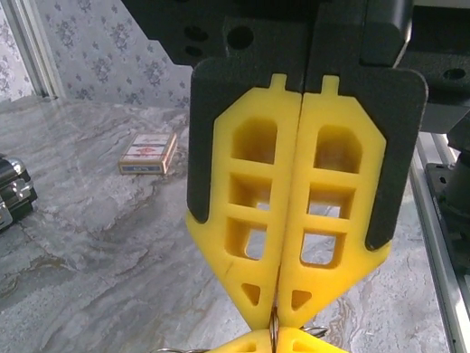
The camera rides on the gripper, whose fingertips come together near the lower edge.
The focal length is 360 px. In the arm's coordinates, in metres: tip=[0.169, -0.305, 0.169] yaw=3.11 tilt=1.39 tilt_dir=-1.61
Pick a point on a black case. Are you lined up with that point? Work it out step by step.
Black case: pixel (4, 192)
Where the gripper would land if lowered vertically: (271, 351)
Gap right in the picture ≈ -0.261 m
Gap up in the picture ≈ 0.237 m
Picture right, in the arm's axes = (cos(yaw), sin(yaw)) = (cos(3.11), sin(3.11)) = (-1.000, 0.032)
Picture up, in the arm's axes = (-sin(yaw), cos(yaw)) = (-0.032, -1.000)
Move = gap right × picture right + gap up × picture up = -0.261 × (-1.000, 0.032) + 0.237 × (-0.032, -1.000) = (0.253, -0.245) m
Target = tip + move = (0.169, -0.305) + (0.253, -0.245) = (0.422, -0.550) m
Length of the move = √(0.253² + (-0.245)²) = 0.352 m
Lined up (within 0.02 m)? 0.352 ≥ 0.02, so no
